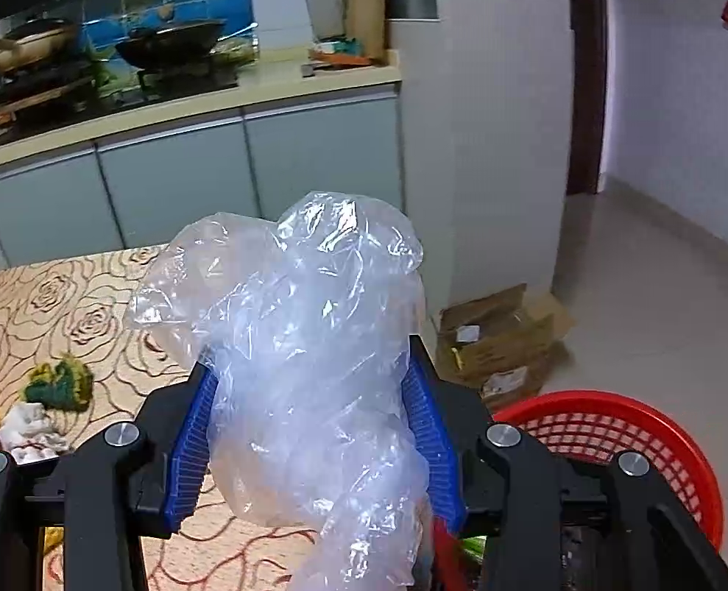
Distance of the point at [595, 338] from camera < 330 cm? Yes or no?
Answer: Yes
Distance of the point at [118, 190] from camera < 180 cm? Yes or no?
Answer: Yes
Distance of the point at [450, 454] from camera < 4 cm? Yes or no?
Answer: No
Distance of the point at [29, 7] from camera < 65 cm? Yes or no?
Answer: No
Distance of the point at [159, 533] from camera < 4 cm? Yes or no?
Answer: No
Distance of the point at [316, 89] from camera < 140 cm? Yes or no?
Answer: Yes
